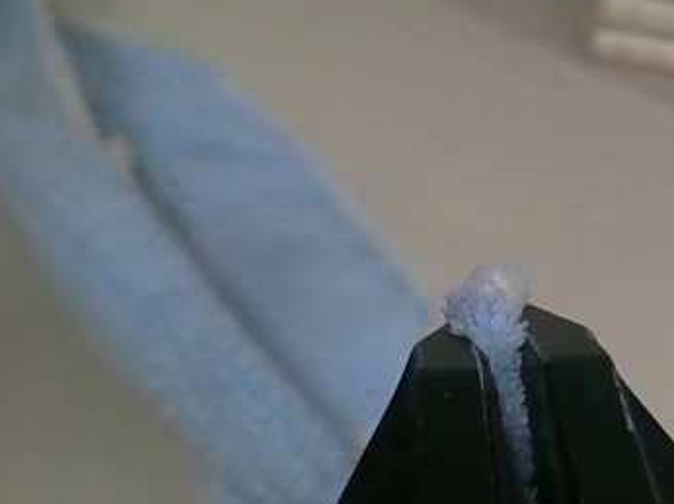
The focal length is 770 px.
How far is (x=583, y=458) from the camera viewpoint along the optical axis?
0.207ft

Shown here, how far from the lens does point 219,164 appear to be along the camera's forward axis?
356 mm

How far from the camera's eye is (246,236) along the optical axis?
0.989 ft

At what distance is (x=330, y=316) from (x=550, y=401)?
19.2cm

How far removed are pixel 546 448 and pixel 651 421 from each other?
0.011m

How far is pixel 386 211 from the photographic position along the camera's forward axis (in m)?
0.352

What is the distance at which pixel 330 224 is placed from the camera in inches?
12.53

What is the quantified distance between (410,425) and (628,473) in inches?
0.83

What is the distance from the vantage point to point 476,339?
8.3 centimetres

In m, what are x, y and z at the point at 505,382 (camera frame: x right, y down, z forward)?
(0.018, 0.014, 0.080)

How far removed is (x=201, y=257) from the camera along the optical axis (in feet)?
0.923

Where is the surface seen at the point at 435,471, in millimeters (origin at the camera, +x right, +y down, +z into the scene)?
(8, 19, 64)

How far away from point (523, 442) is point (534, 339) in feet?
0.038

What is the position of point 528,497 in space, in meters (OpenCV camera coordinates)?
(0.018, 0.023, 0.069)

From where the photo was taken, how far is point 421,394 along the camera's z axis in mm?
73

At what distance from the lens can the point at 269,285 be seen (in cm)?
26.8
